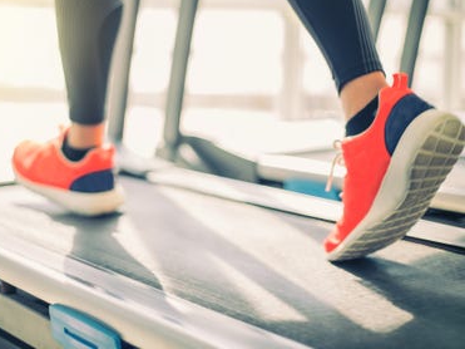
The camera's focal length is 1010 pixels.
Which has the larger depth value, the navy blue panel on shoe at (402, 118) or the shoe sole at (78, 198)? the shoe sole
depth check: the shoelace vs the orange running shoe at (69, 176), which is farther the orange running shoe
